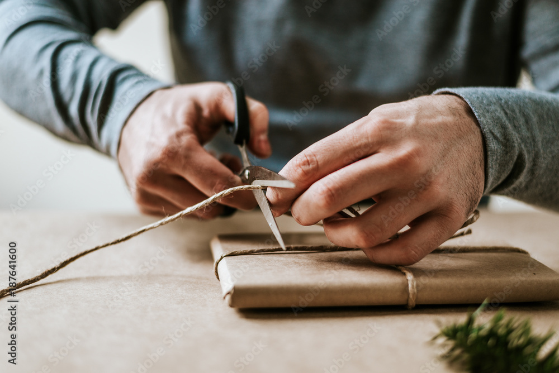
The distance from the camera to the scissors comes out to 15 in.
